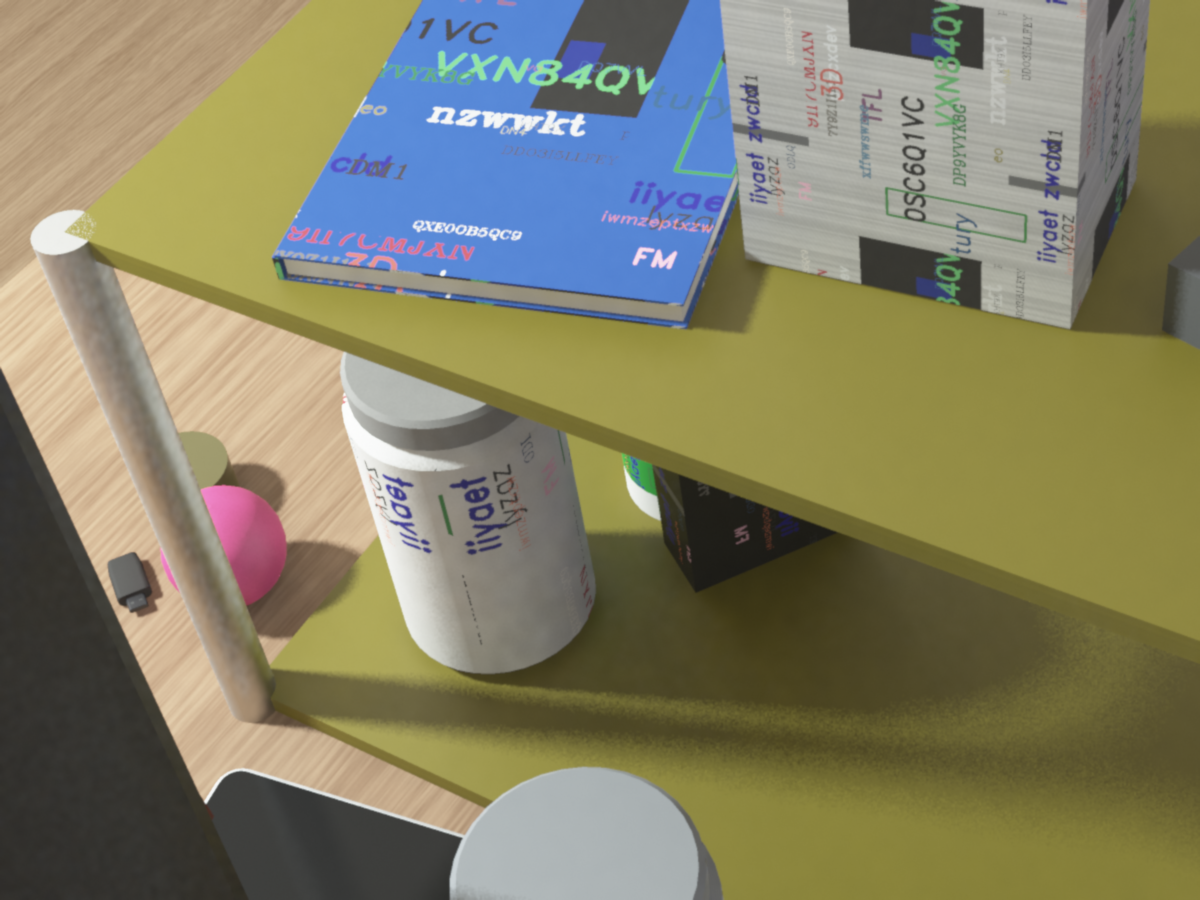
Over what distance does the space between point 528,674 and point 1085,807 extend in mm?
215

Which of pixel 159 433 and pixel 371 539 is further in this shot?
pixel 371 539

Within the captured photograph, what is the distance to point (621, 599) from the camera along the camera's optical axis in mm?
837

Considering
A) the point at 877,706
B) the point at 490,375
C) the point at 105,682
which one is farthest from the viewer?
the point at 877,706

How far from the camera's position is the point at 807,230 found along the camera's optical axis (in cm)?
59.0

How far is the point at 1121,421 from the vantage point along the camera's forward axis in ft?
1.80

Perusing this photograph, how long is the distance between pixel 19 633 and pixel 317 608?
0.38 meters

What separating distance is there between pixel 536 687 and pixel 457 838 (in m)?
0.07

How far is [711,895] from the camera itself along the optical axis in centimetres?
60.3

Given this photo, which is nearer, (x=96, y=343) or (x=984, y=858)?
(x=96, y=343)

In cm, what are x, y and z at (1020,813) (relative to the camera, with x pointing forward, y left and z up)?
(74.8, -14.9, -12.9)

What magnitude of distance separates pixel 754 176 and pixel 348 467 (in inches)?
14.82

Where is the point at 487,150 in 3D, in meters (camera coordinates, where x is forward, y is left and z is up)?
(0.643, 0.034, 0.091)

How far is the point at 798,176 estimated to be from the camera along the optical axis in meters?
0.58

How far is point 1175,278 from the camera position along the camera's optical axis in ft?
1.82

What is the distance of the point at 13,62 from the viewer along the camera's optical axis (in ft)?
7.82

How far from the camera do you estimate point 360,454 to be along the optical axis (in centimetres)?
74.6
